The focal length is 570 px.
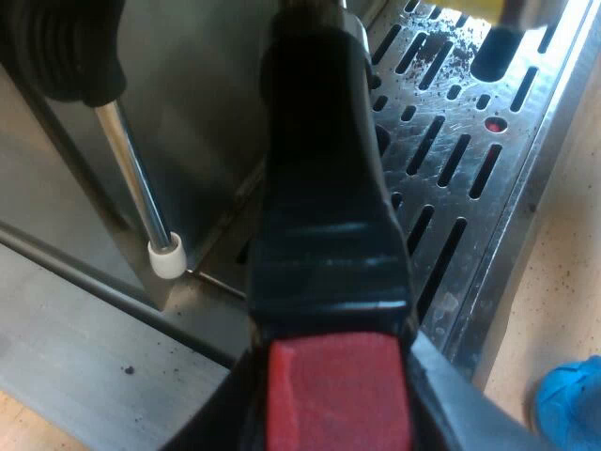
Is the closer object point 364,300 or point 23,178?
point 364,300

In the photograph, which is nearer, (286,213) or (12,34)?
(286,213)

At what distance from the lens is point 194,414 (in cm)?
8.4

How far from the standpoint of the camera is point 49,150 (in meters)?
0.178

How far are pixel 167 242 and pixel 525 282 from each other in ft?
0.628

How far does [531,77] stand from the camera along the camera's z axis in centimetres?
30.8

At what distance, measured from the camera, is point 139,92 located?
0.175 metres

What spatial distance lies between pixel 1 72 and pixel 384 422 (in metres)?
0.133

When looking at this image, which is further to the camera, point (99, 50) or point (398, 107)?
point (398, 107)

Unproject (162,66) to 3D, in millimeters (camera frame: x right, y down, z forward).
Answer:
(-46, -55, 181)

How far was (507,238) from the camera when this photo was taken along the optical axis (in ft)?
0.841

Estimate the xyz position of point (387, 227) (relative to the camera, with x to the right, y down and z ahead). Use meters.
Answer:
(0.014, -0.002, 0.097)

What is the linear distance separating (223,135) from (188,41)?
56mm

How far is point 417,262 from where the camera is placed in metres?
0.251

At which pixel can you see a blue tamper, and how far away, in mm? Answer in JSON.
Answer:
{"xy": [569, 403], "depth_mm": 251}

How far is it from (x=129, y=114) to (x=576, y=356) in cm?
23.6

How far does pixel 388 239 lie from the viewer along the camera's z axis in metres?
0.095

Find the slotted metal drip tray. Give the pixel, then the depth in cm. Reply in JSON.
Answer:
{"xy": [470, 160], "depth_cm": 27.9}

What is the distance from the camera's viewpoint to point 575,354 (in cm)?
28.3
